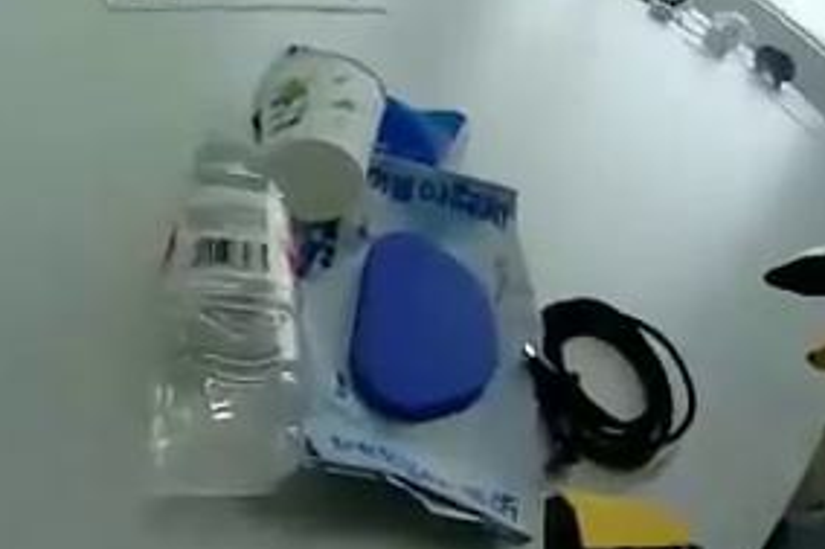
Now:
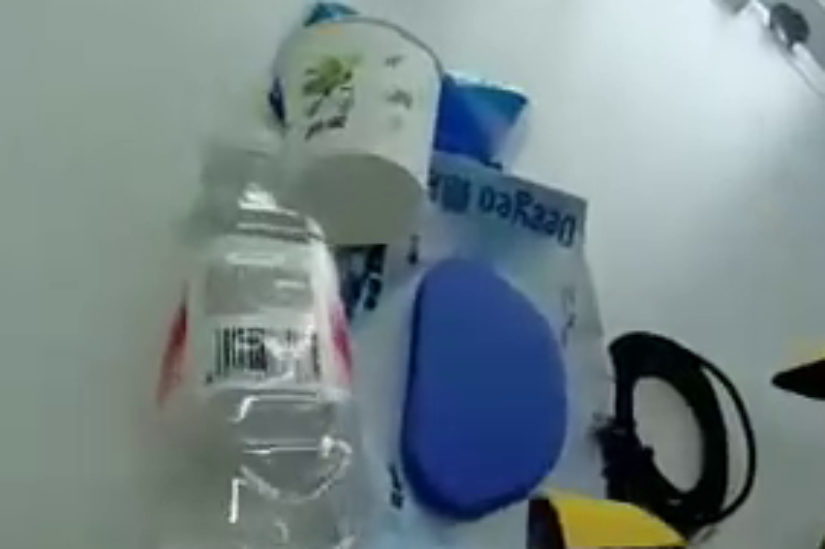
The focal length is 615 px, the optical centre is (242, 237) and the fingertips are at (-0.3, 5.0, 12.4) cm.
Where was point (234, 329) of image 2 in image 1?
[206, 239]
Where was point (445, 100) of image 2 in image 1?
[392, 115]
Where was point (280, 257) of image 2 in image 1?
[245, 198]
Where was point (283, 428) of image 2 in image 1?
[245, 323]
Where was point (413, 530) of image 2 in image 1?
[360, 420]
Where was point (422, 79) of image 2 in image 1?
[366, 95]
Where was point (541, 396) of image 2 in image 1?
[474, 335]
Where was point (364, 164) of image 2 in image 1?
[313, 147]
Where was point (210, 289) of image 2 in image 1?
[191, 218]
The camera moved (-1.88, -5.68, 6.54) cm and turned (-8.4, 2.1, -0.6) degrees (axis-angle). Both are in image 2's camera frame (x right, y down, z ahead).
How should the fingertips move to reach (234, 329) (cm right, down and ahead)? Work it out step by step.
In image 1: (206, 239)
Lens distortion: small
Without the rotation = (206, 239) rotated by (8.4, -2.1, 0.6) degrees = (183, 148)
Parallax in y = 148 - 329 = -181 px
Pixels from centre = 148 - 237 = -89 px
Depth = (focal length * move down - pixels from centre * move ahead) / parallax = (615 * (-5.68) - (-89) * 6.54) / (-181) = (-3493.2 - (-582.06)) / (-181) = -2911.14 / (-181) = 16.1 cm
Right of the camera = (x - centre x) * depth / focal length = (234 - 242) * 16.1 / 615 = -0.2 cm
Down from the camera = (y - centre y) * depth / focal length = (329 - 237) * 16.1 / 615 = 2.4 cm
Offset = (right, down, depth) - fingertips = (-0.2, 2.4, 16.1) - (-0.3, 5.0, 12.4) = (0.1, -2.6, 3.7) cm
Would closing now pinch that exact spot? no
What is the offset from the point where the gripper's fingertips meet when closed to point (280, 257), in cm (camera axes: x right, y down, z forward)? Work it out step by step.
In image 1: (245, 198)
Lens distortion: small
Without the rotation = (245, 198) rotated by (8.4, -2.1, 0.6) degrees = (223, 106)
Parallax in y = 106 - 257 = -151 px
Pixels from centre = 106 - 237 = -131 px
Depth = (focal length * move down - pixels from centre * move ahead) / parallax = (615 * (-5.68) - (-131) * 6.54) / (-151) = (-3493.2 - (-856.74)) / (-151) = -2636.46 / (-151) = 17.5 cm
Right of the camera = (x - centre x) * depth / focal length = (280 - 242) * 17.5 / 615 = 1.1 cm
Down from the camera = (y - centre y) * depth / focal length = (257 - 237) * 17.5 / 615 = 0.6 cm
Offset = (right, down, depth) - fingertips = (1.1, 0.6, 17.5) - (-0.3, 5.0, 12.4) = (1.4, -4.4, 5.1) cm
Would closing now pinch that exact spot? no
